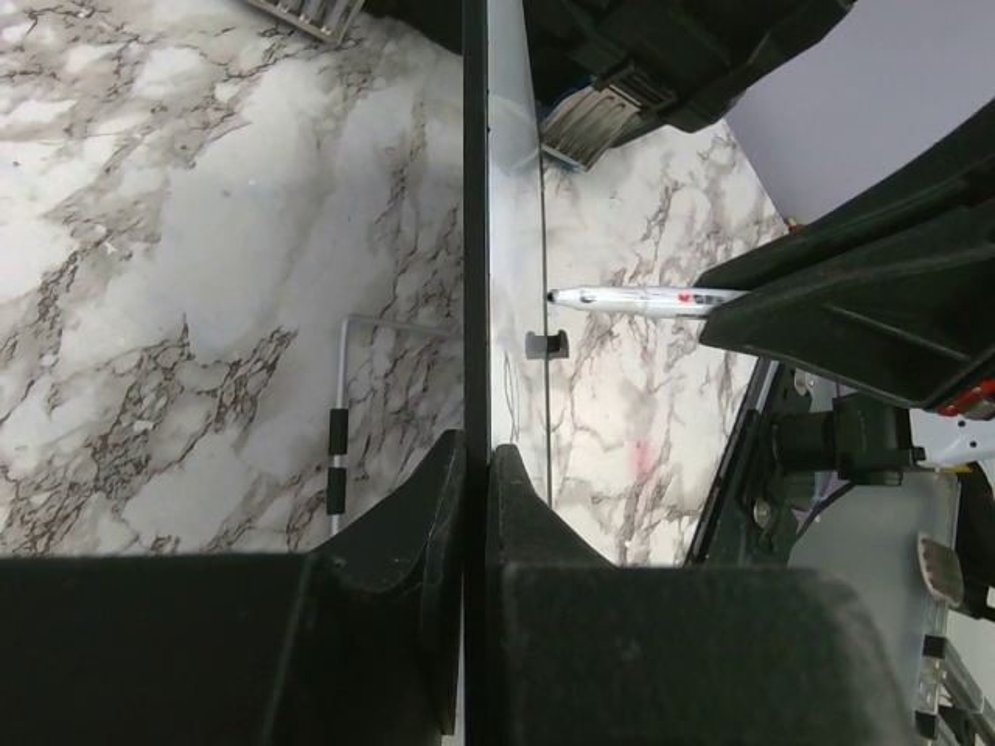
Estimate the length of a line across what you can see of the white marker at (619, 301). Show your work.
Real size ~ 5.4 cm
Edges: (549, 300), (722, 303)
Size in the image = sqrt((722 - 549)**2 + (303 - 300)**2) = 173 px
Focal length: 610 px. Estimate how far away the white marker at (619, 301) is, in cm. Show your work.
Depth = focal length * real size / size in the image = 610 * 5.4 / 173 = 19.0 cm
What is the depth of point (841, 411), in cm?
57.6
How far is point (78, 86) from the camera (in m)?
0.290
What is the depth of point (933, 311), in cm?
17.8
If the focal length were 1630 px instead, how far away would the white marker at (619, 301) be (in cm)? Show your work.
Depth = focal length * real size / size in the image = 1630 * 5.4 / 173 = 50.9 cm
